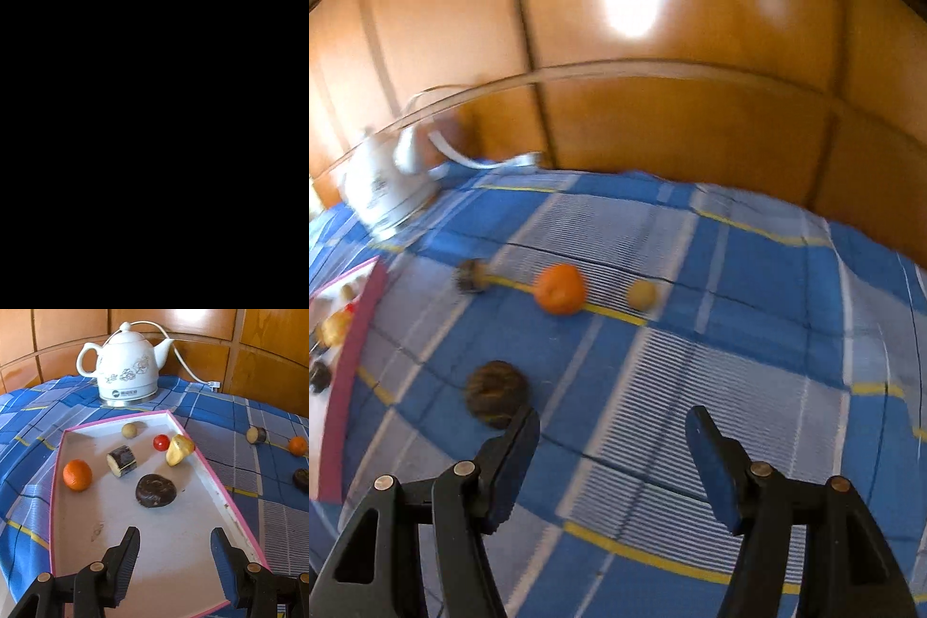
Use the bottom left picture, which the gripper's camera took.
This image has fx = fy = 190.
How much jaw opening does the dark round fruit @ (x=156, y=490) require? [cm] Just the number.
4.5
Camera distance of the dark round fruit @ (x=156, y=490)? [cm] Just the number.
19.6
Find the depth of the pink-rimmed tray @ (x=218, y=496). [cm] Just the number.
21.0
